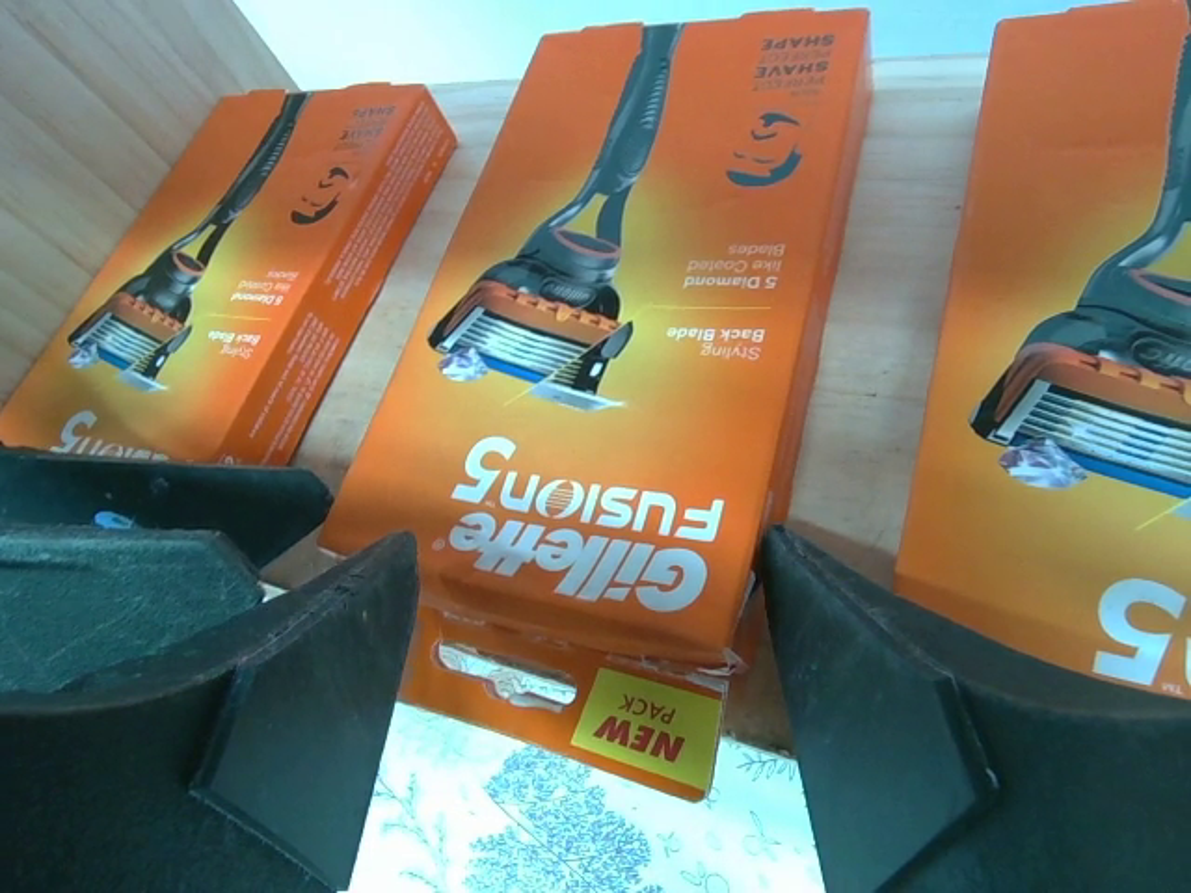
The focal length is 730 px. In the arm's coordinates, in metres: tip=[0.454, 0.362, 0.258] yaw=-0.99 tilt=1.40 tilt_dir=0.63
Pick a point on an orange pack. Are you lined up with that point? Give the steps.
Orange pack: pixel (581, 441)
Spot straight below the gripper: (589, 548)
Gap right in the picture ≈ 0.002 m
Gap up in the picture ≈ 0.021 m
Picture right, in the arm's axes = (cos(yaw), sin(yaw)) = (cos(-0.99), sin(-0.99)) = (0.549, -0.836)
Picture up, in the arm's axes = (-sin(yaw), cos(yaw)) = (0.836, 0.549)
Move = gap right × picture right + gap up × picture up = 0.002 × (0.549, -0.836) + 0.021 × (0.836, 0.549) = (0.019, 0.010) m
Goal = tip + move = (0.454, 0.362) + (0.019, 0.010) = (0.473, 0.372) m
Distance to move = √(0.019² + 0.010²) = 0.021 m
Lined up (within 0.02 m)? 0.021 ≥ 0.02, so no
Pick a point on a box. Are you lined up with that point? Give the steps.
Box: pixel (200, 348)
Spot straight below the gripper: (589, 548)
Gap right in the picture ≈ -0.122 m
Gap up in the picture ≈ 0.079 m
Picture right, in the arm's axes = (cos(yaw), sin(yaw)) = (cos(-0.99), sin(-0.99)) = (0.549, -0.836)
Picture up, in the arm's axes = (-sin(yaw), cos(yaw)) = (0.836, 0.549)
Move = gap right × picture right + gap up × picture up = -0.122 × (0.549, -0.836) + 0.079 × (0.836, 0.549) = (-0.001, 0.145) m
Goal = tip + move = (0.454, 0.362) + (-0.001, 0.145) = (0.453, 0.507) m
Distance to move = √((-0.001)² + 0.145²) = 0.145 m
Lined up (within 0.02 m)? 0.145 ≥ 0.02, so no
